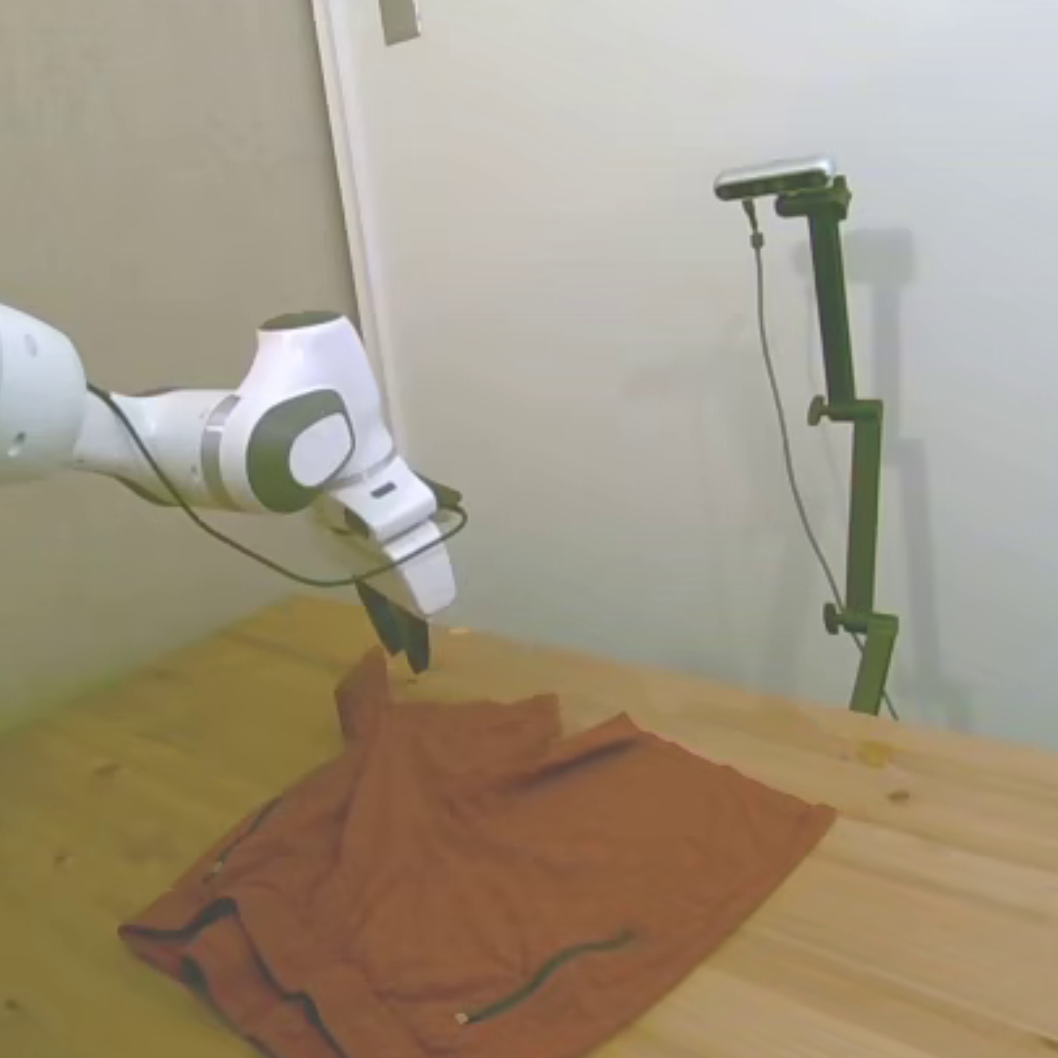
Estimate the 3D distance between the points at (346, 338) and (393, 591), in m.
0.218
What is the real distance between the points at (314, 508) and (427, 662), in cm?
19.1
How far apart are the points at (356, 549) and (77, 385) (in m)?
0.357
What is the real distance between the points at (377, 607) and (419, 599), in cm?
13.1
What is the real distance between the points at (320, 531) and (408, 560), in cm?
17.1
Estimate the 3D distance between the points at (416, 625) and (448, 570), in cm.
10.0
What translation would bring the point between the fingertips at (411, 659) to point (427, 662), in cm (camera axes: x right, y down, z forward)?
1.5, -0.1, -2.1
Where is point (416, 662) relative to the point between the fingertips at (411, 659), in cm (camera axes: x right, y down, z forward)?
0.6, -0.3, -3.0
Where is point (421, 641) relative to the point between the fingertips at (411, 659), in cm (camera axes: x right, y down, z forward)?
1.1, -2.3, -3.7
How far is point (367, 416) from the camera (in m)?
0.829
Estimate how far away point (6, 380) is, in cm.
54.8
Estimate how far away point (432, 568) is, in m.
0.831
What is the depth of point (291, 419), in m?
0.746
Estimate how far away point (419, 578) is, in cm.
82.6
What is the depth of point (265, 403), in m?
0.751
